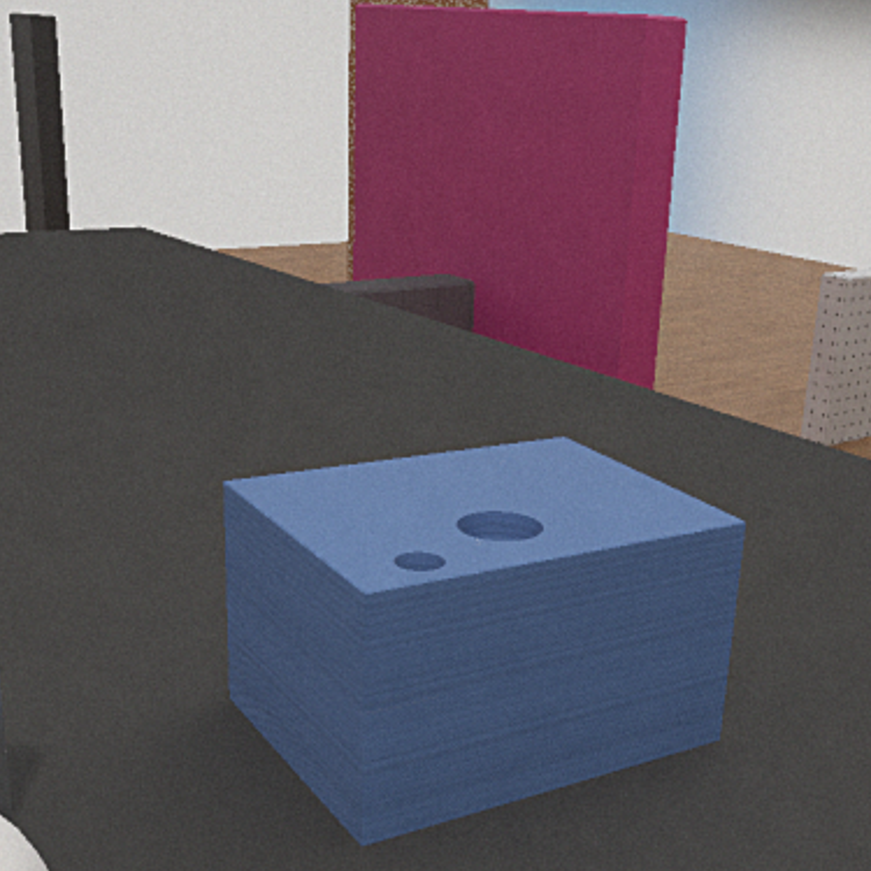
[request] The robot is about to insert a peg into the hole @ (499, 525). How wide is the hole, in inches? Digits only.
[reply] 1
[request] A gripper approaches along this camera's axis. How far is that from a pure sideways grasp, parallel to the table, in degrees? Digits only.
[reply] 16
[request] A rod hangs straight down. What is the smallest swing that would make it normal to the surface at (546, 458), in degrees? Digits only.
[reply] 0
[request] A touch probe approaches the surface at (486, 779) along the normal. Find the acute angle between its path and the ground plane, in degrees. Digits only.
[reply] 0
